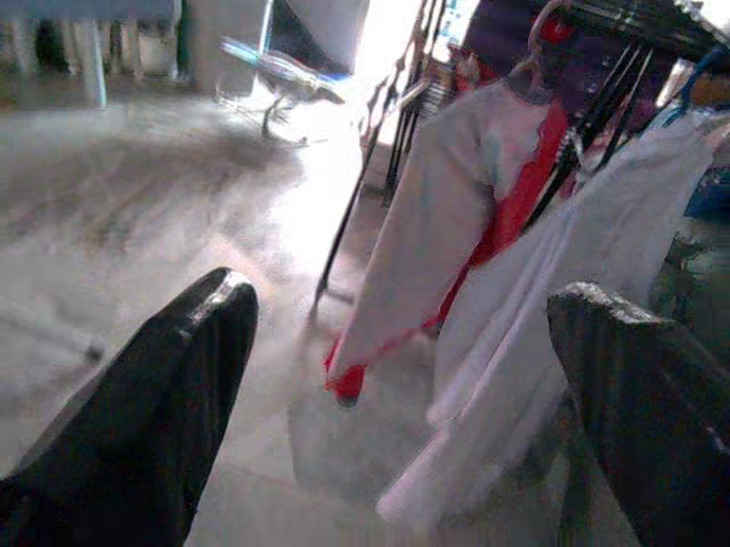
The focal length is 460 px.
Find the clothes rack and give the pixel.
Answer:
(639,34)

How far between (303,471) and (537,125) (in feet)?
2.40

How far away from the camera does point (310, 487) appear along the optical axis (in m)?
0.87

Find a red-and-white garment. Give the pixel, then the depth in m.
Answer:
(456, 228), 0.635 m

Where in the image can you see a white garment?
[534, 313]

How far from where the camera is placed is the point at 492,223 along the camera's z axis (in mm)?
660

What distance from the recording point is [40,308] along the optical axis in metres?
1.02

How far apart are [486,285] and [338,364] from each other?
24.9cm

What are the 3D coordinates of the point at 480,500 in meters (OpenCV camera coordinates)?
(0.232, 0.465, 0.921)

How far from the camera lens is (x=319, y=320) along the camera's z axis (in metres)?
1.23

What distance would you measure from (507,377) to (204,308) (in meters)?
0.59

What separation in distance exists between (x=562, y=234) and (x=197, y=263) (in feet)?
3.35

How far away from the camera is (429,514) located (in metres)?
0.76

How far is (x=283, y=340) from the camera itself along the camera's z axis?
113.4cm

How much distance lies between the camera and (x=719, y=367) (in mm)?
67

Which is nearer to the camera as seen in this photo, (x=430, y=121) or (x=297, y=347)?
(x=430, y=121)

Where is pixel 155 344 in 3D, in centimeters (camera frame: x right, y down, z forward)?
(-3.1, 1.1, 6.9)

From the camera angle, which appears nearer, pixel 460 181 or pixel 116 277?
pixel 460 181

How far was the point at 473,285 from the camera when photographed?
624 millimetres

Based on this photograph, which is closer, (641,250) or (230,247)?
(641,250)
